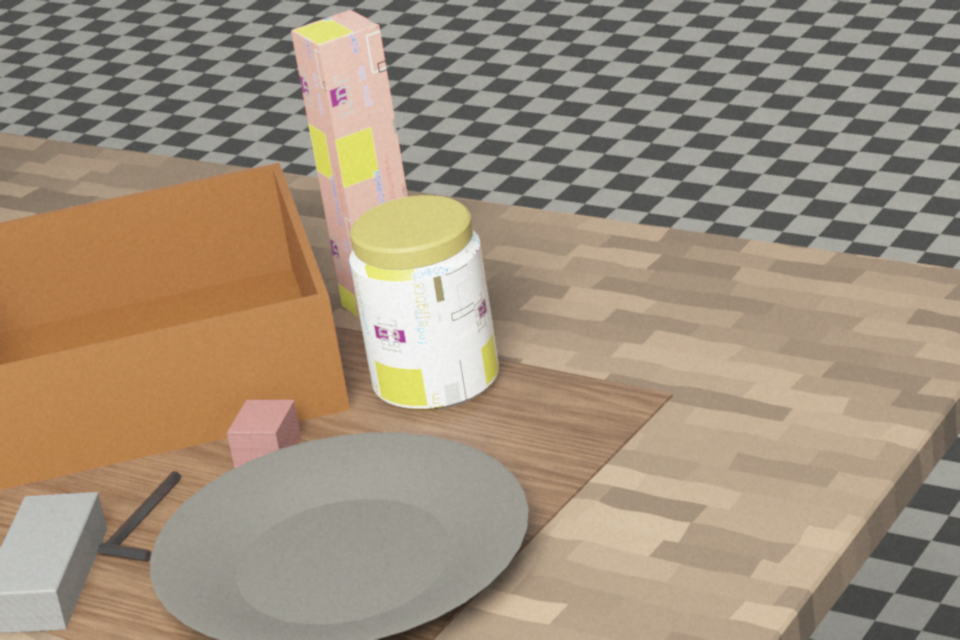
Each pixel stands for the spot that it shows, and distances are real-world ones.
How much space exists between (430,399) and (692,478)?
18.5cm

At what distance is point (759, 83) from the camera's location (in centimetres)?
356.4

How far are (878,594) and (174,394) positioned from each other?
1.115 metres

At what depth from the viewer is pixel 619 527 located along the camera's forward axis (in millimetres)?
1401

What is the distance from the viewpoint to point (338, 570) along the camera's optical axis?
1.390 meters

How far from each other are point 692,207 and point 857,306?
1667 mm

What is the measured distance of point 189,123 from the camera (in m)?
3.720

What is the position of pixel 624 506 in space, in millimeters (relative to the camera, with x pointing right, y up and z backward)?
(83, -107, -1419)

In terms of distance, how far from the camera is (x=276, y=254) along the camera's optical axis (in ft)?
5.656

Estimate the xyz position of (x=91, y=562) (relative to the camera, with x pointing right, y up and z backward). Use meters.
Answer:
(-0.225, -0.141, -1.434)

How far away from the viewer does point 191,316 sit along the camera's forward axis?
1.688 metres

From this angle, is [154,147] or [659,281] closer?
[659,281]

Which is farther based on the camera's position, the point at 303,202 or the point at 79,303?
the point at 303,202

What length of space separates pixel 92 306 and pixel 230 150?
1.917m

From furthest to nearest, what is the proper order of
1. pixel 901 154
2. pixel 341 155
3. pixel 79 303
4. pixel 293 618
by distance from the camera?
pixel 901 154, pixel 79 303, pixel 341 155, pixel 293 618

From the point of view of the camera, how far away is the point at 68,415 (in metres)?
1.513

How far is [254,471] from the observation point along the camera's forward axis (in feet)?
4.815
